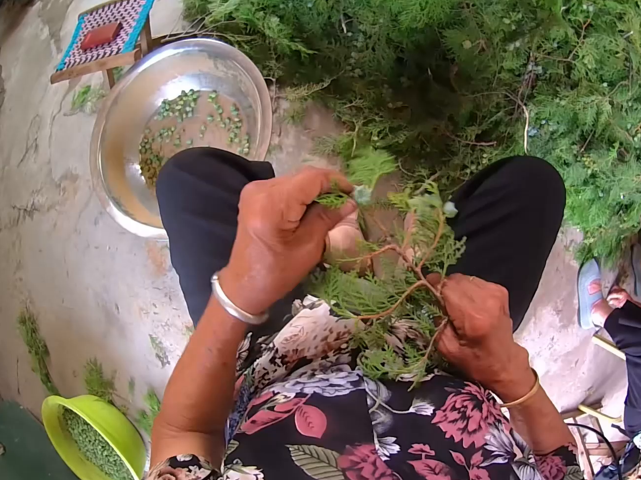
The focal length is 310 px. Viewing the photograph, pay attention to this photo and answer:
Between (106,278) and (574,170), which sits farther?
(106,278)

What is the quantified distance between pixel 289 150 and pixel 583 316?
3.400 feet

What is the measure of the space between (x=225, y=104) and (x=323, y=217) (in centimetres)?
64.6

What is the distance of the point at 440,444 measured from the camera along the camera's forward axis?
0.572 feet

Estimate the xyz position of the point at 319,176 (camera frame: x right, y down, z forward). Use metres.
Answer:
(-0.001, -0.043, 0.204)

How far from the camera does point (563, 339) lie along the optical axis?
0.720 m

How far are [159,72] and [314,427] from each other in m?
0.818

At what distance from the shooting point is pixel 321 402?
0.215 m

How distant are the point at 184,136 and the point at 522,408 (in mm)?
871

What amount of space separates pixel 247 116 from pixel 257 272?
0.622 m

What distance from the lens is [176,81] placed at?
0.665 metres

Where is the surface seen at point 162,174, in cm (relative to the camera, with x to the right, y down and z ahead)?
(-22.9, -9.3, 39.1)

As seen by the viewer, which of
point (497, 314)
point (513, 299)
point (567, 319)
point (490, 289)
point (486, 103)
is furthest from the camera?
point (567, 319)

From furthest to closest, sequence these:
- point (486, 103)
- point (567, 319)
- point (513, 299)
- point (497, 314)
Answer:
point (567, 319) → point (486, 103) → point (513, 299) → point (497, 314)

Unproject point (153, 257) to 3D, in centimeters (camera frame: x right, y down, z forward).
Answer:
(-45.4, 4.5, 73.9)

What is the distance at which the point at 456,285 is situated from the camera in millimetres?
238

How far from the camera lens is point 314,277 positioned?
23.1cm

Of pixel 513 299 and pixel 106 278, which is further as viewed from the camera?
pixel 106 278

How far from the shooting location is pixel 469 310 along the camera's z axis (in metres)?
0.214

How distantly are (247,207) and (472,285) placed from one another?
19.5 cm

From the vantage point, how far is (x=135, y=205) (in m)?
0.644

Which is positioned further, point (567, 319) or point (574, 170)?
point (567, 319)

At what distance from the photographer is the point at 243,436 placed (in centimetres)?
20.9
